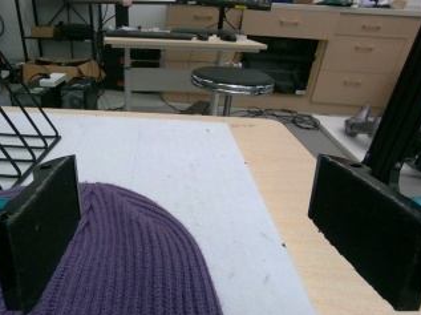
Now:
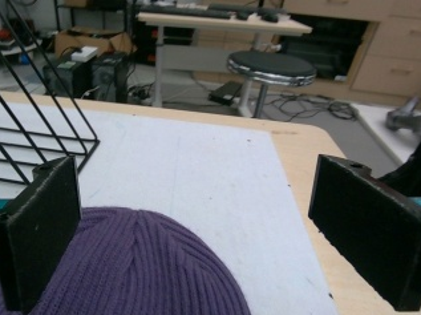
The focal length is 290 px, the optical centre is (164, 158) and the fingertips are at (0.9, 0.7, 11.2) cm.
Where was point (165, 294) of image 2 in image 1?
[118, 245]
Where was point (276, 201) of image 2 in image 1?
[233, 175]
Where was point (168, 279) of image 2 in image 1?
[121, 233]
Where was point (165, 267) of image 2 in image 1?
[119, 224]
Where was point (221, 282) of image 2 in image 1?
[174, 233]
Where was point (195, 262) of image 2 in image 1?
[150, 218]
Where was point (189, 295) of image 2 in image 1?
[141, 243]
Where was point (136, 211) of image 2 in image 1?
[92, 184]
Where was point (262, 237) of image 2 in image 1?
[219, 203]
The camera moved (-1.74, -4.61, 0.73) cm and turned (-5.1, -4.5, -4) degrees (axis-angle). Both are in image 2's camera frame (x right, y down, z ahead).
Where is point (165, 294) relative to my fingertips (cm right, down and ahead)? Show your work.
Same point in image 1: (118, 245)
Lens distortion: small
Without the rotation = (118, 245) rotated by (5.1, 4.5, 4) degrees = (137, 214)
Disparity in y = 214 - 294 = -80 px
Pixels from centre = 214 - 158 = 56 px
Depth = (focal length · move down - pixels from centre · move ahead) / disparity = (290 · (-4.61) - 56 · 0.73) / (-80) = (-1336.9 - 40.88) / (-80) = -1377.78 / (-80) = 17.2 cm
Right of the camera = (x - centre x) · depth / focal length = (165 - 164) · 17.2 / 290 = 0.1 cm
Down from the camera = (y - centre y) · depth / focal length = (294 - 158) · 17.2 / 290 = 8.1 cm
Offset = (right, down, depth) - fingertips = (0.1, 8.1, 17.2) - (0.9, 0.7, 11.2) = (-0.8, 7.4, 6.0) cm
Is that point where the fingertips would close? no
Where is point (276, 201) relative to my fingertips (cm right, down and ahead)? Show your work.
Same point in image 1: (233, 175)
Lens distortion: small
Without the rotation = (233, 175) rotated by (5.1, 4.5, 4) degrees = (257, 155)
Disparity in y = 155 - 201 = -46 px
Pixels from centre = 155 - 158 = -3 px
Depth = (focal length · move down - pixels from centre · move ahead) / disparity = (290 · (-4.61) - (-3) · 0.73) / (-46) = (-1336.9 - (-2.19)) / (-46) = -1334.71 / (-46) = 29.0 cm
Right of the camera = (x - centre x) · depth / focal length = (276 - 164) · 29.0 / 290 = 11.2 cm
Down from the camera = (y - centre y) · depth / focal length = (201 - 158) · 29.0 / 290 = 4.3 cm
Offset = (right, down, depth) - fingertips = (11.2, 4.3, 29.0) - (0.9, 0.7, 11.2) = (10.3, 3.6, 17.8) cm
Is that point where the fingertips would close? no
